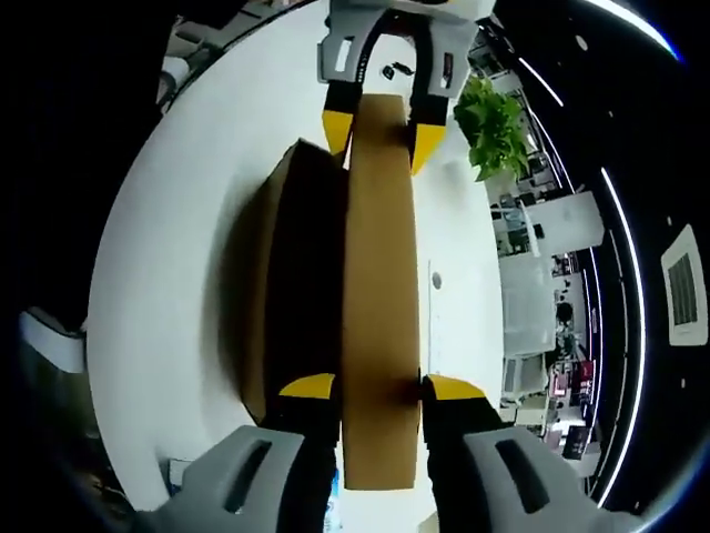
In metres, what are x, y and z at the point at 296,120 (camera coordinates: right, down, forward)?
(-0.131, -0.259, 0.327)

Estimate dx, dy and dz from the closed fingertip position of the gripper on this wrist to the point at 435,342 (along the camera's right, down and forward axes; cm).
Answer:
(12.5, 10.1, 35.1)

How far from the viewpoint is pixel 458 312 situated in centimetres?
57.6

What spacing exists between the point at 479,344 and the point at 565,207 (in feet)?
16.987

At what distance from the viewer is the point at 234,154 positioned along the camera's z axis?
0.811ft

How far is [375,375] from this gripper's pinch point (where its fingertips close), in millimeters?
26

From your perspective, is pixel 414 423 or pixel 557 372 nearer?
pixel 414 423

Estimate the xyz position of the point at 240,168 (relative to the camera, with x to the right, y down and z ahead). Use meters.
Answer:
(-0.176, -0.136, 0.252)

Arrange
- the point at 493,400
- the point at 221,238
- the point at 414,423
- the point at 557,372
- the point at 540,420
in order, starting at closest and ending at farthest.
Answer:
the point at 414,423 → the point at 221,238 → the point at 493,400 → the point at 557,372 → the point at 540,420

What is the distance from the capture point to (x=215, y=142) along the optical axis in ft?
0.745

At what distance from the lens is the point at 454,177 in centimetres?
75.0

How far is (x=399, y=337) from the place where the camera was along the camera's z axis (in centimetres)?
11.0

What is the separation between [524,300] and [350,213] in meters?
1.073

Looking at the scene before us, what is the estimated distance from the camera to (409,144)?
0.489 feet

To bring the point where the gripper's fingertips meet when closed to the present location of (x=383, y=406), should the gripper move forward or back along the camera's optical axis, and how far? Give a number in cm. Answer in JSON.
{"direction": "back", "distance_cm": 2.8}

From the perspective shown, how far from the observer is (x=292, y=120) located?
321mm

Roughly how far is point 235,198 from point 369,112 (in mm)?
195

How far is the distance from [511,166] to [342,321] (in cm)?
71.4

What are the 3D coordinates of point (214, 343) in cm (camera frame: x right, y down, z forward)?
(-17.1, 7.9, 20.1)

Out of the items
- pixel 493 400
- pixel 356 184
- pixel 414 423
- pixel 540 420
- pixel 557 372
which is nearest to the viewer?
pixel 414 423

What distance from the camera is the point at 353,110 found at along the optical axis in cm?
12.5

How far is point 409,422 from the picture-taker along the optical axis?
0.097 m

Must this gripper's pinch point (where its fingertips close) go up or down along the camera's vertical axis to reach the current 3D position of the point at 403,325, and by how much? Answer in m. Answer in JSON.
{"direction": "up", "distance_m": 0.028}

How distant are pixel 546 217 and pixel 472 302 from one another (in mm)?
5065

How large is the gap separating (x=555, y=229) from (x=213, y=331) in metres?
5.658

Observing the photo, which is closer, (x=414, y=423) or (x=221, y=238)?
(x=414, y=423)

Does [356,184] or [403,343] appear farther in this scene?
[356,184]
